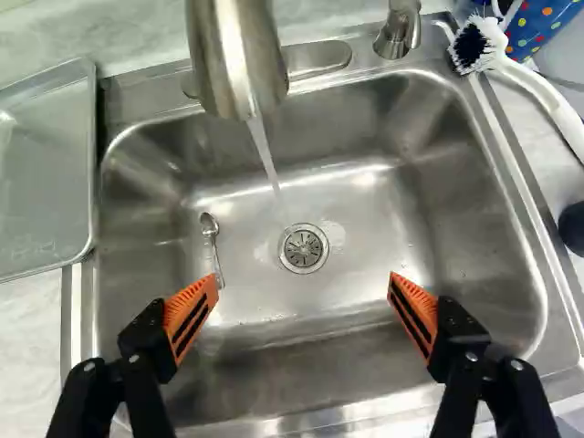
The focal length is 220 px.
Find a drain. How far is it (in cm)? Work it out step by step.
Pixel: (303, 244)
Edge pixels: (303, 224), (303, 273)
Apparent size = 273 - 224 = 49 px
Actual size ≈ 11.1 cm
Depth = focal length × actual size / apparent size = 220 × 11.1 / 49 = 49.8 cm
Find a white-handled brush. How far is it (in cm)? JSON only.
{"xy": [477, 47], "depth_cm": 27.3}
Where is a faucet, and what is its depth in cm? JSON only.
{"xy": [398, 36], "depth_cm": 30.2}
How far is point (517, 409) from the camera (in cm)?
8.3
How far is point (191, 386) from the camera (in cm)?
32.4
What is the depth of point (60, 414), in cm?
7.9
